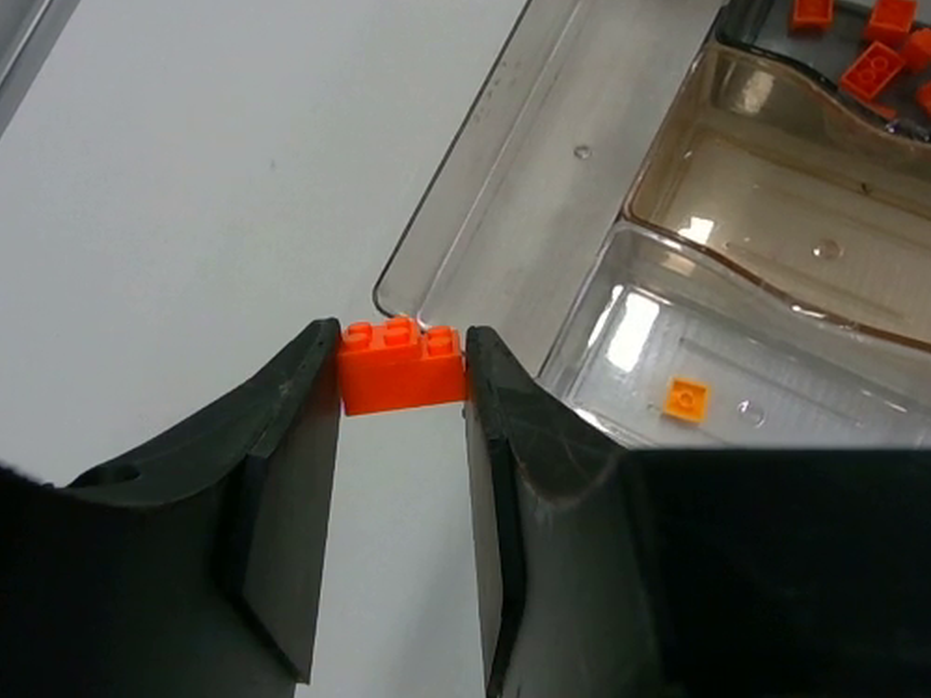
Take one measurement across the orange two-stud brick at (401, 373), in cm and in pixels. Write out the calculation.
Actual size ≈ 1.7 cm
Edges: (396, 318), (405, 407)
Apparent size = √((405 - 396)² + (407 - 318)²) = 89 px
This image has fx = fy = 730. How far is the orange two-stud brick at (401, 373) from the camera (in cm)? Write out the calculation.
Distance from the camera = focal length · actual size / apparent size = 730 · 1.7 / 89 = 13.9 cm
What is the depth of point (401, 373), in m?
0.14
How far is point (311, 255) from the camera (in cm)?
37.5
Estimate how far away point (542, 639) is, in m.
0.06
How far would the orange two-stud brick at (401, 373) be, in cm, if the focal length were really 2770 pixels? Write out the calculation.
Distance from the camera = focal length · actual size / apparent size = 2770 · 1.7 / 89 = 52.9 cm
